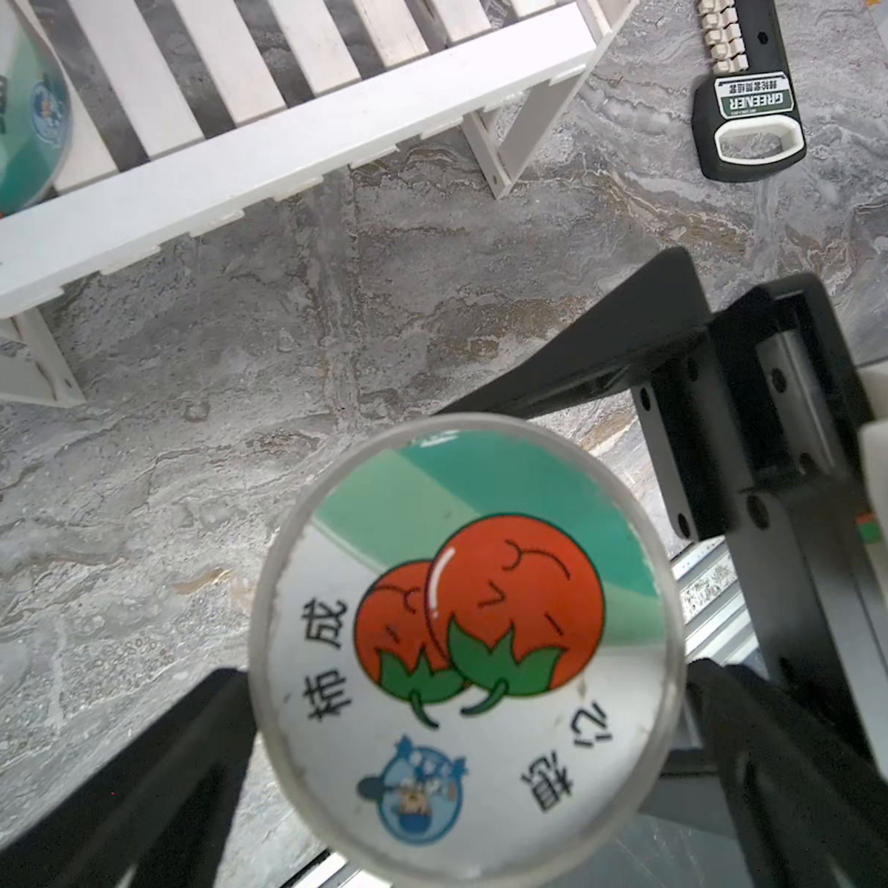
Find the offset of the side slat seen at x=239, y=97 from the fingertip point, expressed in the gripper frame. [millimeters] Left: 88mm, up: 103mm and forward: 147mm.
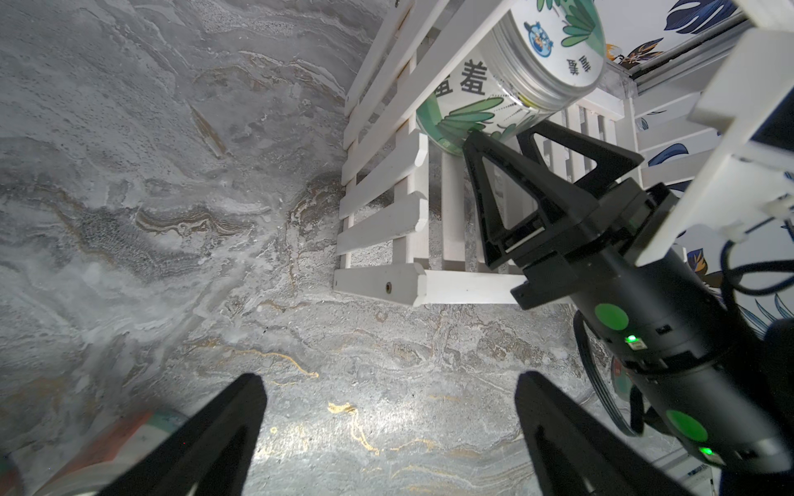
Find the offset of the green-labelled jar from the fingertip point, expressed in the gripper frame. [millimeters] Right: 76mm, up: 96mm and forward: 105mm.
